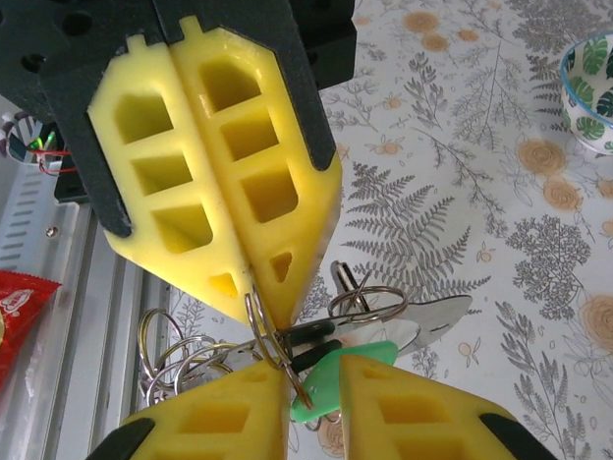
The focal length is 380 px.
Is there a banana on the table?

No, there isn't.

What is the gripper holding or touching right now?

It is pinching a metal ring that is part of a bunch of keys.

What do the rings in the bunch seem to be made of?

Shiny metal

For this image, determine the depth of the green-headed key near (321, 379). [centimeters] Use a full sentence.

The z-distance from the camera to the green-headed key near (321, 379) is 9.9 cm.

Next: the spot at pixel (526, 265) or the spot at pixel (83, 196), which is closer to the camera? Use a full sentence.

Between the spot at pixel (526, 265) and the spot at pixel (83, 196), the one more in the foreground is the spot at pixel (526, 265).

